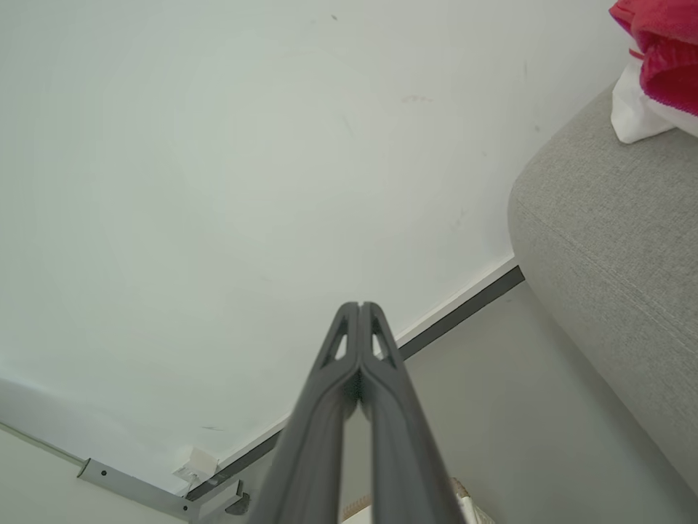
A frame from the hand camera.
Query: How far away from the viewer does the surface at (467, 432) sit (m)? Digits only.
Result: 0.601
Query: Which of the surface at (178, 474) and the surface at (30, 467) is the camera farther from?
Result: surface at (178, 474)
Query: Which of the surface at (142, 388) and the surface at (345, 244) is the camera farther from?
Result: surface at (142, 388)
Query: If I'm looking through this camera, how far away is the surface at (392, 145) (m)? Digits only.
Result: 0.614
Query: distance the surface at (345, 244) and the surface at (30, 467)
Measure in m. Digits only.
Result: 0.833
Query: Between the surface at (163, 304) and the surface at (392, 145), how far is it (m)? Digits only.
Result: 0.566
Query: How far is the surface at (163, 304) from where the picture was taken (m)? Digits only.
Result: 0.753
Query: The surface at (178, 474) from the surface at (142, 388), distance (m)? Digits only.
Result: 0.305
